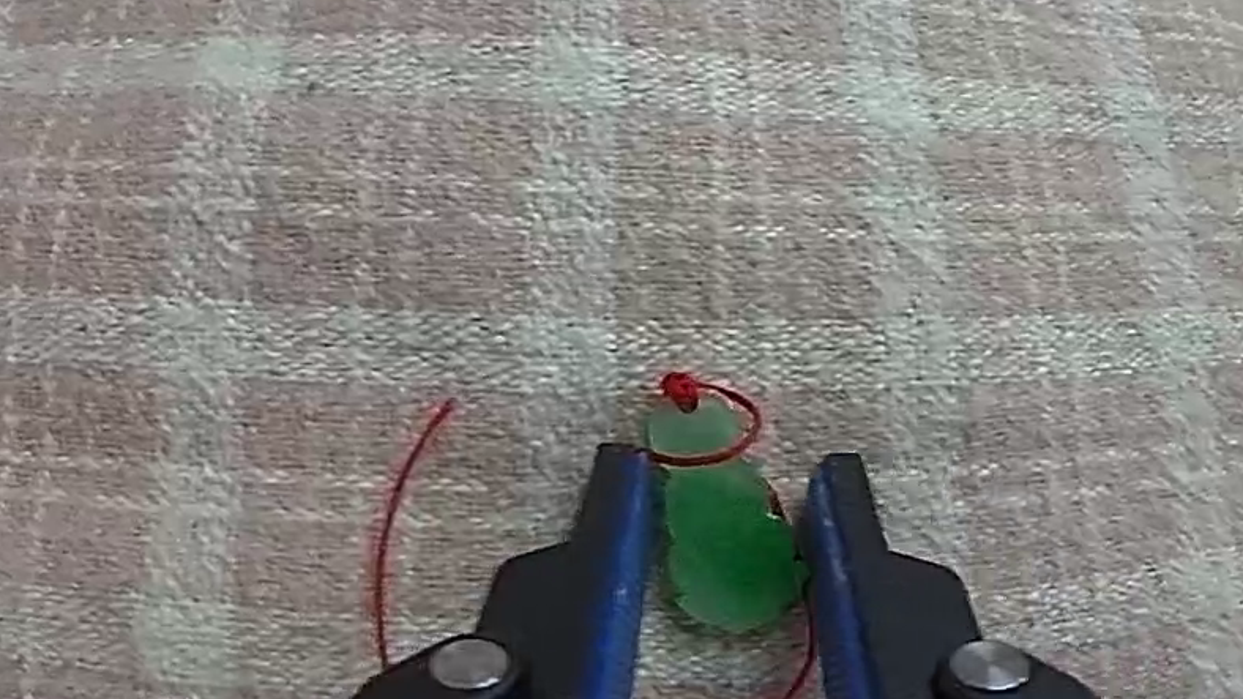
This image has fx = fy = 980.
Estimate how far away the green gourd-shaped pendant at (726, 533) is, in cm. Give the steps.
True size ~ 3.3 cm
Edge pixels: (705, 379), (741, 633)
Size in pixels = sqrt((741 - 705)**2 + (633 - 379)**2) = 257 px
Distance = focal length * true size / size in pixels = 980 * 3.3 / 257 = 12.6 cm
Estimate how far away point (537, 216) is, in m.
0.127
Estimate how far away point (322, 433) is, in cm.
11.0
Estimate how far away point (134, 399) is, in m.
0.105
